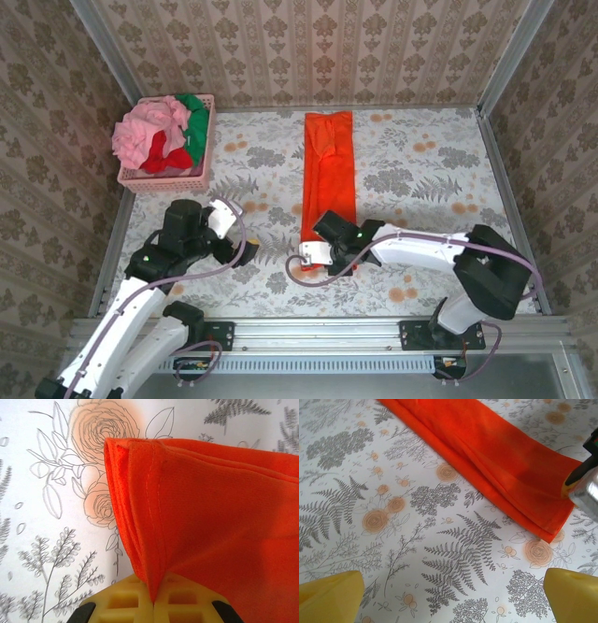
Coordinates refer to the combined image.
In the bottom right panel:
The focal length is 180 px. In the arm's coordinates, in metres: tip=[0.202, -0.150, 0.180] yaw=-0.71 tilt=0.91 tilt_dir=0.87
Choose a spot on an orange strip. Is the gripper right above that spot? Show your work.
Orange strip: at (494, 459)
Going straight down, the gripper lands at: (455, 592)
Error right in the image ~ 0.074 m
Error up in the image ~ 0.213 m
Image right, in the arm's axes = (cos(yaw), sin(yaw)) = (cos(-0.71), sin(-0.71)) = (0.758, -0.652)
Image up, in the arm's axes = (-sin(yaw), cos(yaw)) = (0.652, 0.758)
Move = error right * image right + error up * image up = 0.074 * (0.758, -0.652) + 0.213 * (0.652, 0.758) = (0.195, 0.113) m
New position = tip + move = (0.202, -0.150) + (0.195, 0.113) = (0.397, -0.037) m
Length of the move = sqrt(0.195**2 + 0.113**2) = 0.225 m
Lined up (within 0.02 m)? 0.225 >= 0.02, so no
